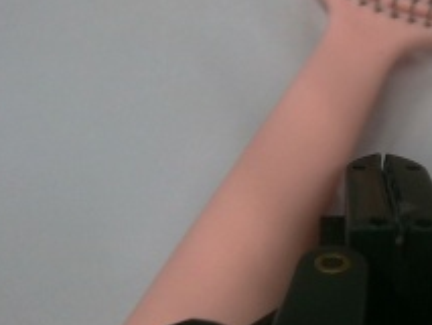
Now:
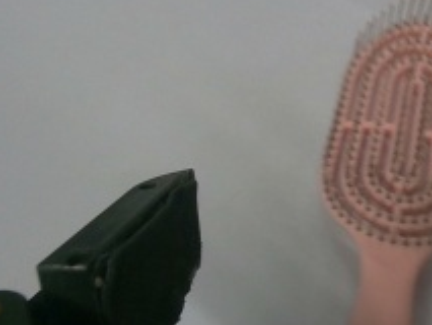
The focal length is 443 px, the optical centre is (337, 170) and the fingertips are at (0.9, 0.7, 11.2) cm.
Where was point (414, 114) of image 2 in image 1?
out of view
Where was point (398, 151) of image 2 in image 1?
out of view
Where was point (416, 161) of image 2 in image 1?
out of view
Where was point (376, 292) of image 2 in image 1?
[338, 51]
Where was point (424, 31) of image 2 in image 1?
out of view
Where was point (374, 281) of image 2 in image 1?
[338, 41]
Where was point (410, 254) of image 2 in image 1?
[396, 28]
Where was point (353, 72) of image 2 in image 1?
out of view
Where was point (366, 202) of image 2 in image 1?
out of view
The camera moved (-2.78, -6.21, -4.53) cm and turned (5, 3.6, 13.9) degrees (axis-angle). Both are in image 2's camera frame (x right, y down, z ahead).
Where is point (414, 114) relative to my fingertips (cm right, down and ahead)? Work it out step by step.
In image 1: out of view, so can't triangulate
Estimated depth ≈ 21.0 cm
Right of the camera = (x − centre x) × depth / focal length = (414 − 337) × 21.0 / 443 = 3.7 cm
Down from the camera = (y − centre y) × depth / focal length = (114 − 170) × 21.0 / 443 = -2.7 cm
From the fingertips = (right, down, depth) − fingertips = (3.7, -2.7, 21.0) − (0.9, 0.7, 11.2) = (2.8, -3.4, 9.8) cm
Would closing now pinch that exact spot? no
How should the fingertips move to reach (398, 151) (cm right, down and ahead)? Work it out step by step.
In image 1: out of view, so can't triangulate
Estimated depth ≈ 20.1 cm
Right of the camera = (x − centre x) × depth / focal length = (398 − 337) × 20.1 / 443 = 2.8 cm
Down from the camera = (y − centre y) × depth / focal length = (151 − 170) × 20.1 / 443 = -0.9 cm
From the fingertips = (right, down, depth) − fingertips = (2.8, -0.9, 20.1) − (0.9, 0.7, 11.2) = (1.9, -1.6, 8.9) cm
Would closing now pinch that exact spot? no
